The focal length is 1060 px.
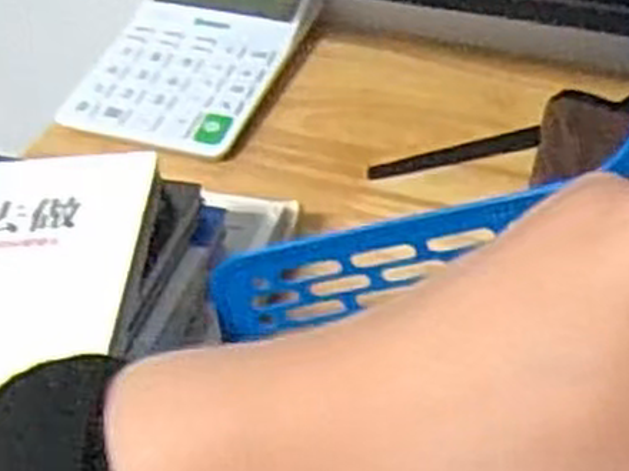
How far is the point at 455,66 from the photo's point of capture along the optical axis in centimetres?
67.0

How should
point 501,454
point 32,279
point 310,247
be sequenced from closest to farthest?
point 501,454 < point 32,279 < point 310,247

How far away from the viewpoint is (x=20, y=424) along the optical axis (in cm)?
19.0

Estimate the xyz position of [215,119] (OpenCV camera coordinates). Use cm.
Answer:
(-5.9, -6.9, 62.3)

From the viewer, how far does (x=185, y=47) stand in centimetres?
67.0

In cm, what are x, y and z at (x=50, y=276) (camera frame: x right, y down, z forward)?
(-10.5, 1.6, 42.3)

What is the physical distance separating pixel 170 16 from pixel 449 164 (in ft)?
0.732

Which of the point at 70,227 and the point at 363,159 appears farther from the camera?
the point at 363,159

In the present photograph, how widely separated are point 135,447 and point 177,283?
0.286 metres

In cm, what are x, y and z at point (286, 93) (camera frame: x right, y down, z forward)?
(-1.8, -9.0, 66.3)

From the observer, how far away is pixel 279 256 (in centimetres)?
46.5

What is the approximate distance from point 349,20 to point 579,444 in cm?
56.5

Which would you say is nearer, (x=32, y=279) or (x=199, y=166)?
(x=32, y=279)

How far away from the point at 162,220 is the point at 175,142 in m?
0.159

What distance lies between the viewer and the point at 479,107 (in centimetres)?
63.3

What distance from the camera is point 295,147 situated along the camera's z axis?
62.4cm

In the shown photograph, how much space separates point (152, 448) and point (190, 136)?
1.477 feet

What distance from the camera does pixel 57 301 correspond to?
0.414 m

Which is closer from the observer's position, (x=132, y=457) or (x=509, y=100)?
(x=132, y=457)

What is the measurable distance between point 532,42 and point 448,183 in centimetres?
14.2

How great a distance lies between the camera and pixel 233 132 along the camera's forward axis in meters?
0.622

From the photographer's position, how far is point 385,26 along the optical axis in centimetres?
70.8

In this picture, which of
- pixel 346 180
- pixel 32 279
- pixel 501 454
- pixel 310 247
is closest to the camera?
pixel 501 454
